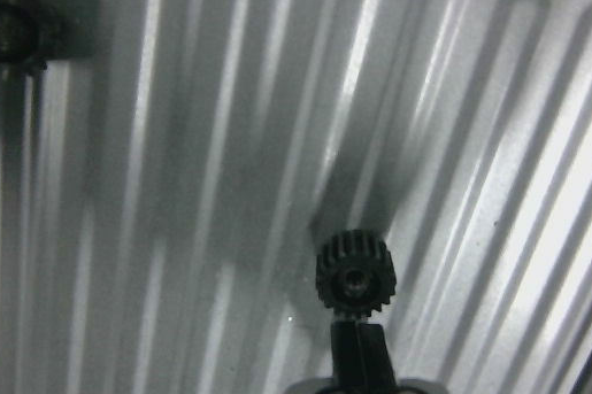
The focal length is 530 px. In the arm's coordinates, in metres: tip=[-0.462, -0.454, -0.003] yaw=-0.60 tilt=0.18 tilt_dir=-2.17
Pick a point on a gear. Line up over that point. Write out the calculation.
Gear: pixel (353, 278)
Spot straight below the gripper: (355, 349)
Gap right in the picture ≈ -0.001 m
Gap up in the picture ≈ 0.028 m
Picture right, in the arm's axes = (cos(yaw), sin(yaw)) = (cos(-0.60), sin(-0.60)) = (0.825, -0.565)
Picture up, in the arm's axes = (-sin(yaw), cos(yaw)) = (0.565, 0.825)
Move = gap right × picture right + gap up × picture up = -0.001 × (0.825, -0.565) + 0.028 × (0.565, 0.825) = (0.015, 0.024) m
Goal = tip + move = (-0.462, -0.454) + (0.015, 0.024) = (-0.447, -0.430) m
Length of the move = √(0.015² + 0.024²) = 0.028 m
Lined up already (within 0.02 m)? 0.028 ≥ 0.02, so no
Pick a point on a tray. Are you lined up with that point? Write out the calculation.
Tray: pixel (500, 117)
Spot straight below the gripper: (355, 349)
Gap right in the picture ≈ 0.037 m
Gap up in the picture ≈ 0.071 m
Picture right, in the arm's axes = (cos(yaw), sin(yaw)) = (cos(-0.60), sin(-0.60)) = (0.825, -0.565)
Picture up, in the arm's axes = (-sin(yaw), cos(yaw)) = (0.565, 0.825)
Move = gap right × picture right + gap up × picture up = 0.037 × (0.825, -0.565) + 0.071 × (0.565, 0.825) = (0.071, 0.038) m
Goal = tip + move = (-0.462, -0.454) + (0.071, 0.038) = (-0.391, -0.416) m
Length of the move = √(0.071² + 0.038²) = 0.081 m
Lined up (within 0.02 m)? 0.081 ≥ 0.02, so no
